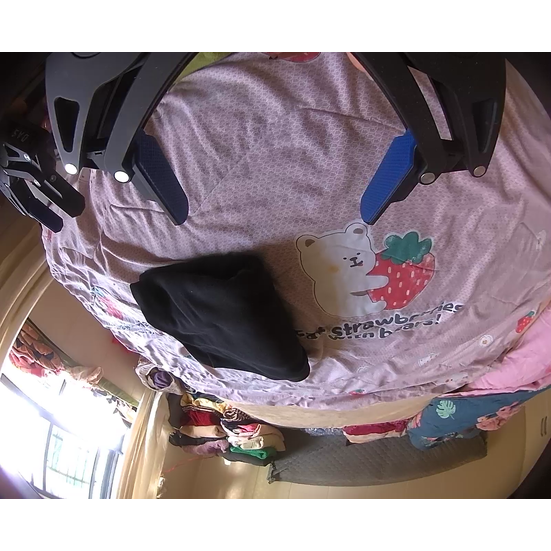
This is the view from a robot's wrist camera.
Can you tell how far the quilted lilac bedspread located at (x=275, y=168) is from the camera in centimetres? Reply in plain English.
15.0 centimeters or so.
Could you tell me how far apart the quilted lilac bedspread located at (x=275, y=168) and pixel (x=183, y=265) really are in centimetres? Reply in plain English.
About 15.7 centimeters, straight-line.
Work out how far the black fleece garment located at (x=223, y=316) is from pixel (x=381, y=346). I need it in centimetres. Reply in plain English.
It comes to 26.5 centimeters.
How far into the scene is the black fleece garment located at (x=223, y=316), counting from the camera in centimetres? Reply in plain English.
Close to 20.7 centimeters.
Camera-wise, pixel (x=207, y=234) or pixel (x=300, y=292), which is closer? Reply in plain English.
Looks like pixel (x=207, y=234).
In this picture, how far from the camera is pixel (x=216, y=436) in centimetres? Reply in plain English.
Maybe 135.9 centimeters.
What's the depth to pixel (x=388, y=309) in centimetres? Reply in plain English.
Depth: 25.3 centimeters.
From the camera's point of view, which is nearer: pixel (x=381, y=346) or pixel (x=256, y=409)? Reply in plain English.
It's pixel (x=381, y=346).
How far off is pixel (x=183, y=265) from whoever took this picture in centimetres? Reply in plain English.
It's roughly 23.7 centimeters from the lens.
